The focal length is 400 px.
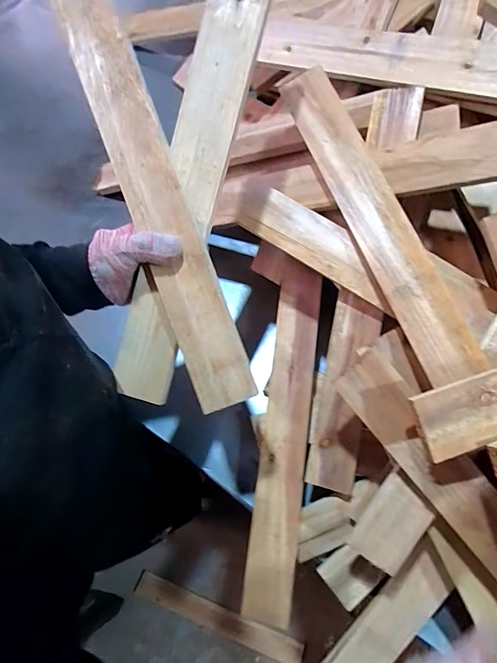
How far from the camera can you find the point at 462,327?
1.286 feet

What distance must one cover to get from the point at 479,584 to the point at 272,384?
335 millimetres

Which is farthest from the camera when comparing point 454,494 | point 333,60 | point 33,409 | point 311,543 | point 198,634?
point 198,634

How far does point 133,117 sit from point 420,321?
355mm

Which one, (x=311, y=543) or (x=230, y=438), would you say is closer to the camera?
(x=311, y=543)

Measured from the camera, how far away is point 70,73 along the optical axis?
916 millimetres

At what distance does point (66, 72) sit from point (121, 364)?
2.579 ft

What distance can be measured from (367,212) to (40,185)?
0.61 meters

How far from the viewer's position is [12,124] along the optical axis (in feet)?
2.80

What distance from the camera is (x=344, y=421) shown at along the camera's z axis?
1.556ft

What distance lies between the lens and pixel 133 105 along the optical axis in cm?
41.9

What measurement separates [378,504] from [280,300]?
30.5 cm

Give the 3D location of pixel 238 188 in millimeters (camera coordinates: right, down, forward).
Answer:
(-11, -202, 587)

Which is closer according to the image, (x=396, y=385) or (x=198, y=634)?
(x=396, y=385)

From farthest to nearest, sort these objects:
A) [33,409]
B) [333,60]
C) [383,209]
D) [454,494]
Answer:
[333,60] → [383,209] → [454,494] → [33,409]

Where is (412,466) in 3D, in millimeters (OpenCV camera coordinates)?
(169, 139, 386)

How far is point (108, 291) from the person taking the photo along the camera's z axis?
0.43 metres

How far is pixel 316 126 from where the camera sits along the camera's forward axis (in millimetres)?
503

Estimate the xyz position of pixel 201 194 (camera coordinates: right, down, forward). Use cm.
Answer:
(-4.5, -13.7, 42.2)

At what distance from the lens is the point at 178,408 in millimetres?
594

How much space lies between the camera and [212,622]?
1.09 metres

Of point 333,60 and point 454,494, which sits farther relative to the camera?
point 333,60

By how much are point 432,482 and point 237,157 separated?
51.5 cm
